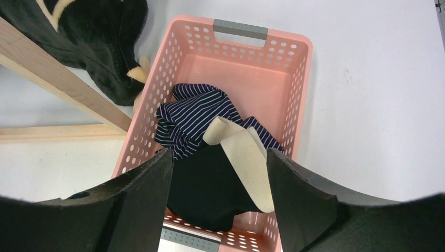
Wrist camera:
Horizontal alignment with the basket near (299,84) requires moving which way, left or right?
Right
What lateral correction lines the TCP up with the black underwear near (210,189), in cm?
Left: 1.1 centimetres
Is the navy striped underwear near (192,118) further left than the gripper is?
Yes
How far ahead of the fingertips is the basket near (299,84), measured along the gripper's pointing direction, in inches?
About 6.5 inches
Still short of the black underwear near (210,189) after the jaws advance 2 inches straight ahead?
No
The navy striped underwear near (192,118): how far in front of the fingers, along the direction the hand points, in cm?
About 12.3 centimetres
